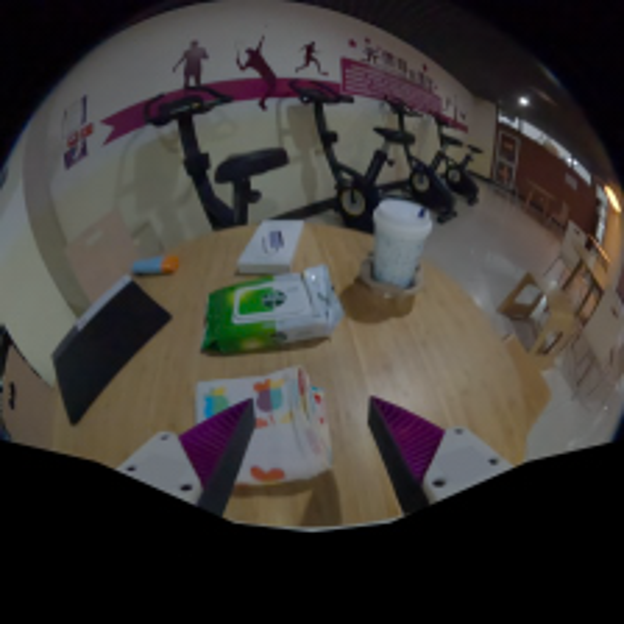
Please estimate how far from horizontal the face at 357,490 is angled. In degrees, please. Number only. 0
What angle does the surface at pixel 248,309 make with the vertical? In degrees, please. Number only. 85
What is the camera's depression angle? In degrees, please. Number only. 47
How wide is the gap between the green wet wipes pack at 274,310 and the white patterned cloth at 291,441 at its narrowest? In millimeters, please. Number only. 66
